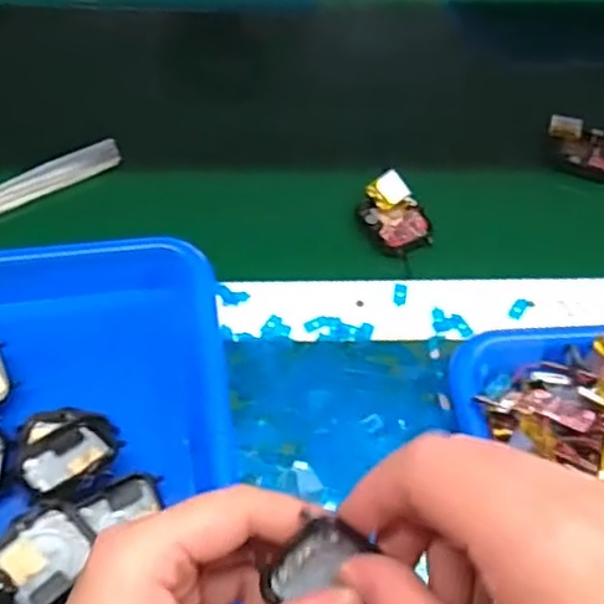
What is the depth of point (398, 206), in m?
0.462
